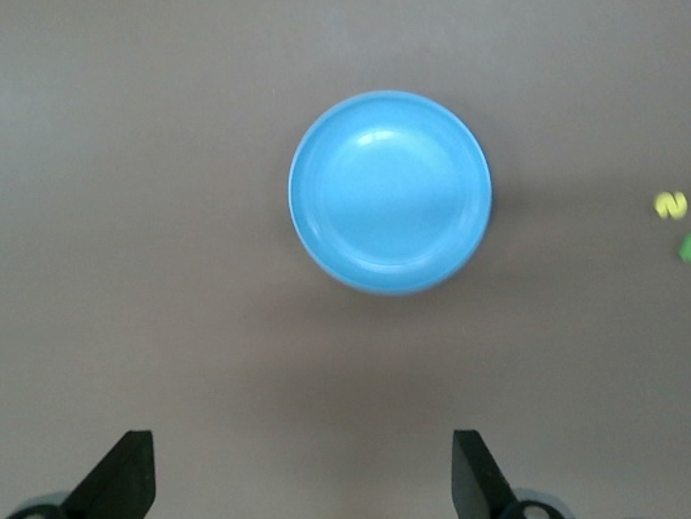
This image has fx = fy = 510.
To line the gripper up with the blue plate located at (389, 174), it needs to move 6.3 centimetres right.
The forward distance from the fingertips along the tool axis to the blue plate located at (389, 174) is 36.1 centimetres.
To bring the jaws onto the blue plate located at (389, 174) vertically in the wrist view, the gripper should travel 10.6 centimetres up.
